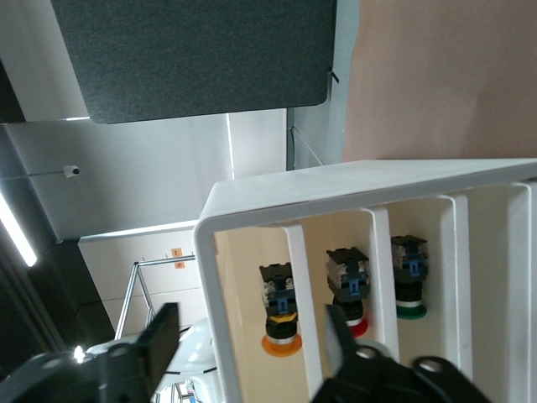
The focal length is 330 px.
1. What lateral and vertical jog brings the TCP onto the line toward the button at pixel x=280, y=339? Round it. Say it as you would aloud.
right: one inch and down: three inches
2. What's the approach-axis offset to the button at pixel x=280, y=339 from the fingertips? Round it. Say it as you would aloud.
five inches
